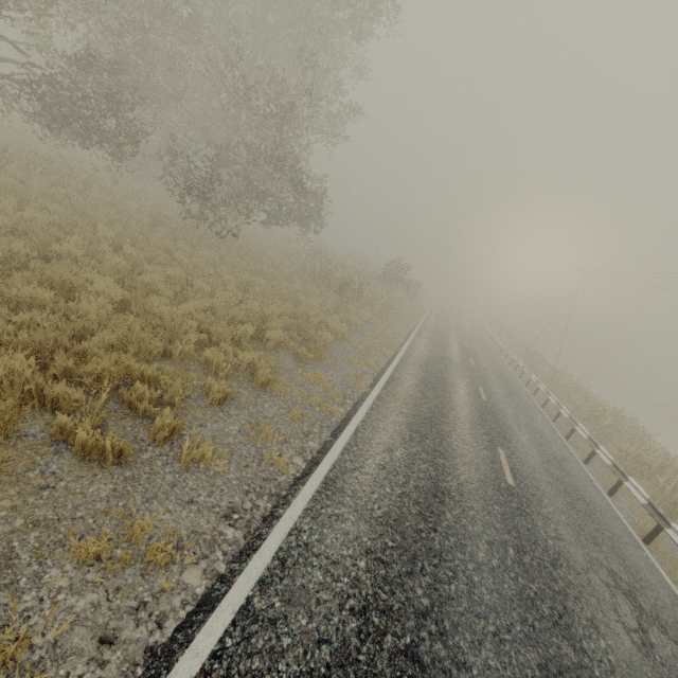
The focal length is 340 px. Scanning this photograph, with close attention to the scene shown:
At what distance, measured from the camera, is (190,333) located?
6.98m

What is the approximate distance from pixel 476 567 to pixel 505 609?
1.78ft

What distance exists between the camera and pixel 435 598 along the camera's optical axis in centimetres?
403

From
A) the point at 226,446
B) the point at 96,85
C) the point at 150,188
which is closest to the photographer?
the point at 226,446

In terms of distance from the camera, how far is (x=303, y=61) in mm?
15312

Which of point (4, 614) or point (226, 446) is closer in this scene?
point (4, 614)

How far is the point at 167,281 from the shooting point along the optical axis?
31.1 feet

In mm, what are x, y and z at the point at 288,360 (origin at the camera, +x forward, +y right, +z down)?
(8875, -1317, 569)

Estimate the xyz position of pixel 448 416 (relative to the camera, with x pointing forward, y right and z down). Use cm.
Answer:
(968, 313, 222)

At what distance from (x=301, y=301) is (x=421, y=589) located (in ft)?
38.4

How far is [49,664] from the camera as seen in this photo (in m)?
2.40

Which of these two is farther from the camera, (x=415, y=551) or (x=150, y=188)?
(x=150, y=188)

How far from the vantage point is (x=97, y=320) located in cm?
617

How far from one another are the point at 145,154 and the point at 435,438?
1075 inches

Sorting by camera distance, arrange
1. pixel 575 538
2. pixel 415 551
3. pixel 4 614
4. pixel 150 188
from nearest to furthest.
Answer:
pixel 4 614, pixel 415 551, pixel 575 538, pixel 150 188

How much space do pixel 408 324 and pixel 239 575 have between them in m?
19.9

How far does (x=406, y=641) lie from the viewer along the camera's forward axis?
342 centimetres

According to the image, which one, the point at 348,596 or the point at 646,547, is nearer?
the point at 348,596

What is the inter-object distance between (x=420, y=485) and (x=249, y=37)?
2651 cm

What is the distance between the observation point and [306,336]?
433 inches

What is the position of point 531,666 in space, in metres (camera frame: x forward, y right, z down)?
(3.75, 2.13, 3.63)

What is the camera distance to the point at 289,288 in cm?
1587
